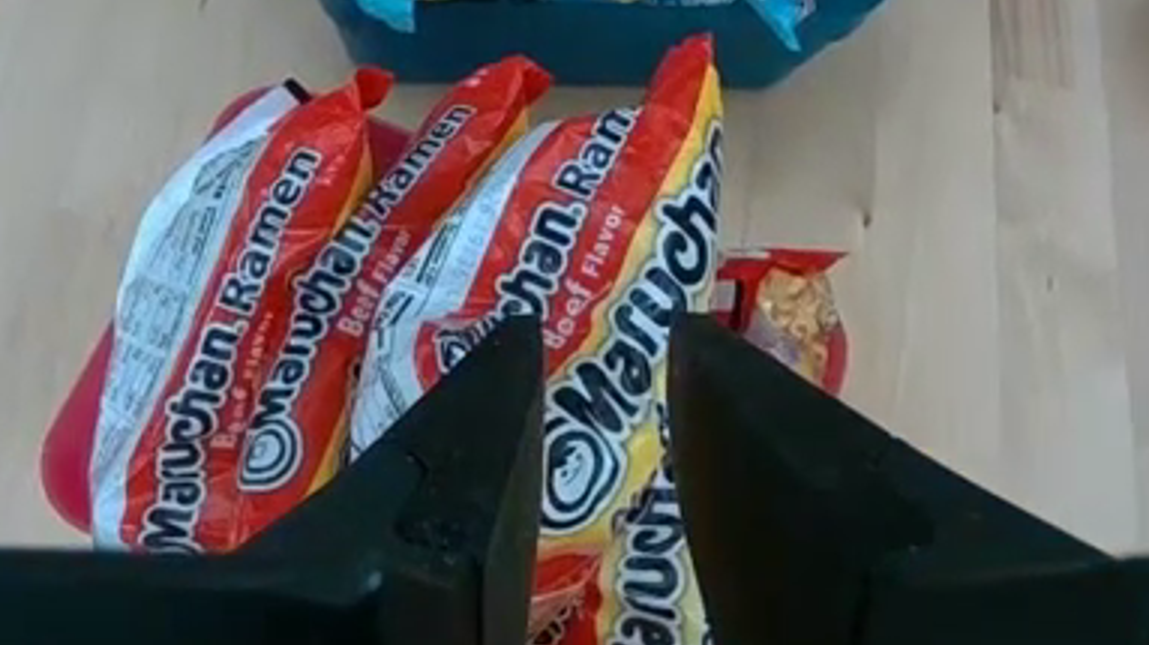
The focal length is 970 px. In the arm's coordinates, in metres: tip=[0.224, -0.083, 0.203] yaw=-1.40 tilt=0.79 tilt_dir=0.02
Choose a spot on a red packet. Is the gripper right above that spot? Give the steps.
Red packet: pixel (589, 322)
Where the gripper would land: (442, 522)
Gap right in the image ≈ 0.015 m
Gap up in the image ≈ 0.024 m
Image right, in the arm's axes = (cos(yaw), sin(yaw)) = (cos(-1.40), sin(-1.40)) = (0.170, -0.985)
Image up, in the arm's axes = (-sin(yaw), cos(yaw)) = (0.985, 0.170)
Move = gap right × image right + gap up × image up = 0.015 × (0.170, -0.985) + 0.024 × (0.985, 0.170) = (0.026, -0.011) m
New position = tip + move = (0.224, -0.083) + (0.026, -0.011) = (0.250, -0.094) m
Distance to move = √(0.026² + (-0.011)²) = 0.028 m
Lined up (within 0.02 m)? 0.028 ≥ 0.02, so no
